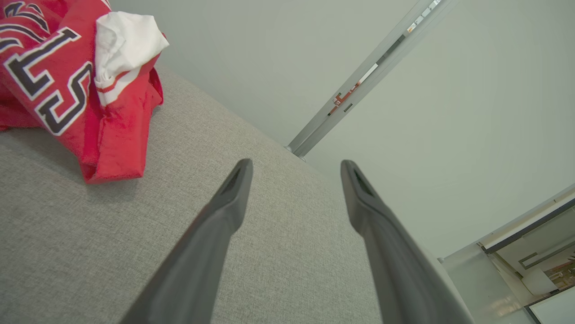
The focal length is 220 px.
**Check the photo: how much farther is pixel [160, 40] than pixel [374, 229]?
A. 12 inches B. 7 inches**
B.

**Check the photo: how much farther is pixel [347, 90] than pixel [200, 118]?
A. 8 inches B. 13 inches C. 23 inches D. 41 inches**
B.

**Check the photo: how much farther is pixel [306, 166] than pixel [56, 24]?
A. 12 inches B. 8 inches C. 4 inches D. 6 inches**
A.

